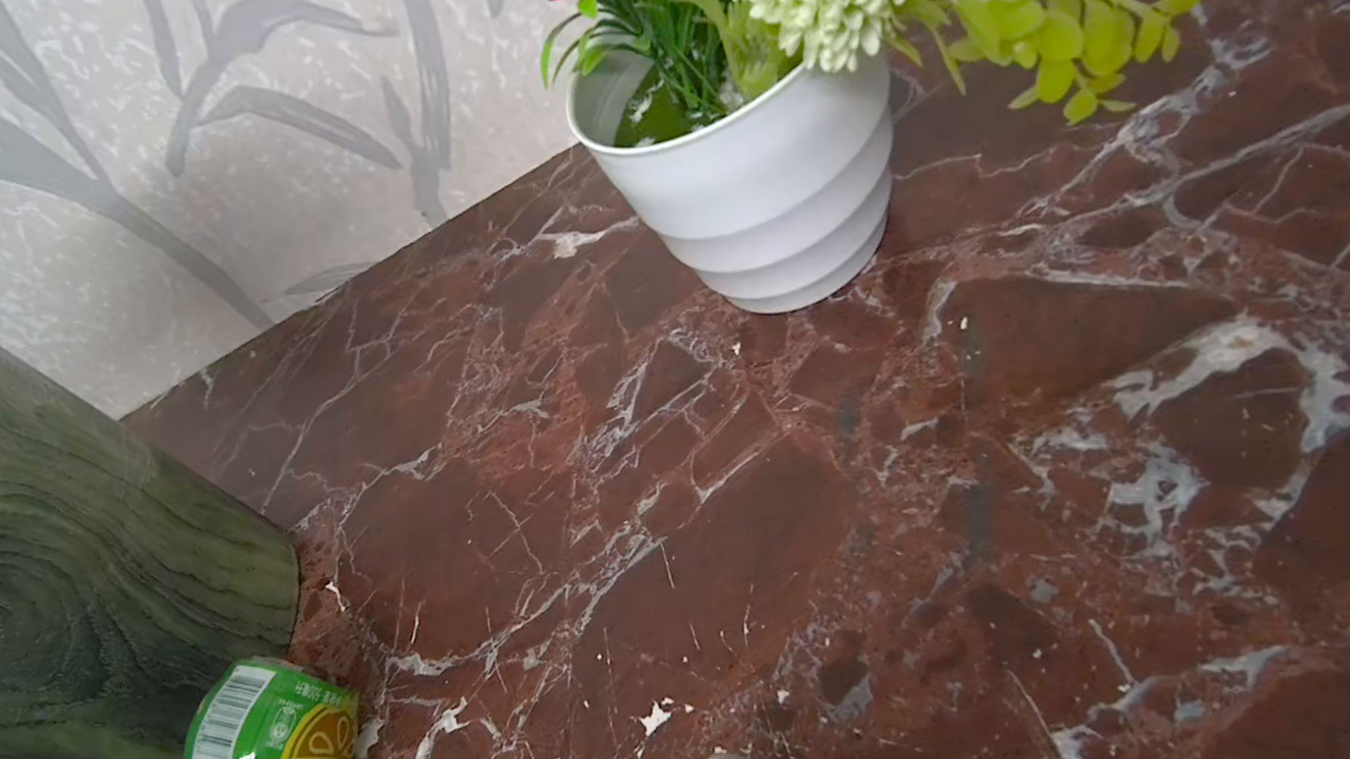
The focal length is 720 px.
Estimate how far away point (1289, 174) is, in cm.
26.2
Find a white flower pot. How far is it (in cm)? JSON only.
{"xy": [760, 194], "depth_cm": 27.3}
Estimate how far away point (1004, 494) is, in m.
0.257
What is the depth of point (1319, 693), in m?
0.191
